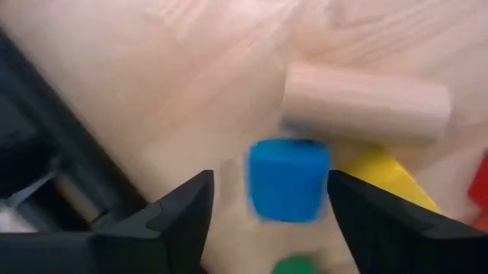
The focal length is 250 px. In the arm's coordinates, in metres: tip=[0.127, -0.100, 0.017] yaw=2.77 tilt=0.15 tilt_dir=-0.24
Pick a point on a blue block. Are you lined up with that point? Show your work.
Blue block: at (288, 180)
Going straight down, the gripper lands at: (268, 182)
Gap right in the image ≈ 0.008 m
Gap up in the image ≈ 0.003 m
Image right, in the arm's axes = (cos(yaw), sin(yaw)) = (cos(2.77), sin(2.77)) = (-0.932, 0.363)
Image up, in the arm's axes = (-sin(yaw), cos(yaw)) = (-0.363, -0.932)
Move = gap right * image right + gap up * image up = 0.008 * (-0.932, 0.363) + 0.003 * (-0.363, -0.932) = (-0.009, 0.000) m
Goal = tip + move = (0.127, -0.100) + (-0.009, 0.000) = (0.118, -0.100) m
Length of the move = sqrt((-0.009)^2 + 0.000^2) = 0.009 m
Lined up (within 0.02 m)? 0.009 < 0.02, so yes
